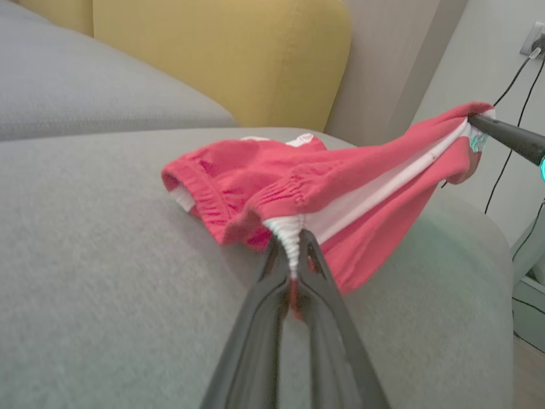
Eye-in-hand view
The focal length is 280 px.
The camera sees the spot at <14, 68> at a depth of 527 mm.
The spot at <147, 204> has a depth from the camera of 220 mm.
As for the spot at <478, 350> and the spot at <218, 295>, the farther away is the spot at <478, 350>.
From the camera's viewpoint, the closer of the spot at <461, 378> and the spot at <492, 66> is the spot at <461, 378>.
